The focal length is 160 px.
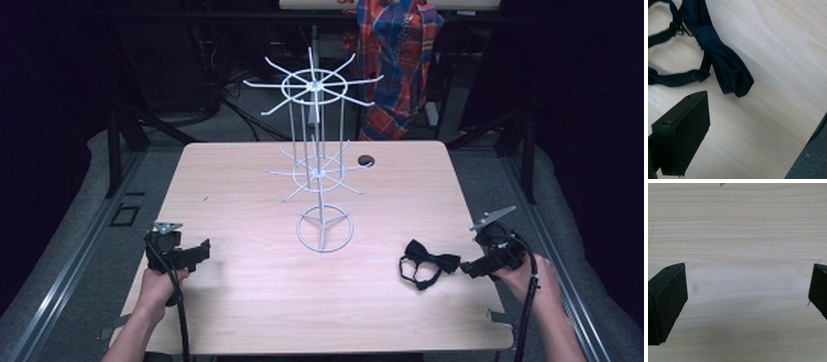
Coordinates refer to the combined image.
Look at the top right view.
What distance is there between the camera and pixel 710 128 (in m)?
0.166

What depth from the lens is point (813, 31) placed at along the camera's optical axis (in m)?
0.170

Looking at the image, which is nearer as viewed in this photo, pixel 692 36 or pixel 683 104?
pixel 683 104

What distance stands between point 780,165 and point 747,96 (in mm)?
78

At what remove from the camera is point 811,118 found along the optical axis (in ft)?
0.535

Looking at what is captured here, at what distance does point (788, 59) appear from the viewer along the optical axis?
169mm

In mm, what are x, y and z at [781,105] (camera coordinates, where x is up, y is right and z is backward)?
(-17, 46, -165)

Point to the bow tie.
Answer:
(714,47)

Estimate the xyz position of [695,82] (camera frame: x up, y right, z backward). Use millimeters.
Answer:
(7, -42, -171)

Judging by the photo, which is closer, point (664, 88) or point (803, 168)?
point (664, 88)

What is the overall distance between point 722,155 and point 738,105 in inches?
2.03

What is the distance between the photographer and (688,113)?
73mm

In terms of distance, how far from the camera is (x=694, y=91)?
170mm

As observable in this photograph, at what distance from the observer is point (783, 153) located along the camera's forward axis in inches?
6.35

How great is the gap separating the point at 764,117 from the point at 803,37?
0.097 m

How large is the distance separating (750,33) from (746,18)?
17mm

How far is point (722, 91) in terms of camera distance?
169 millimetres

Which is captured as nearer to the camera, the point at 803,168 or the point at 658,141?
the point at 658,141
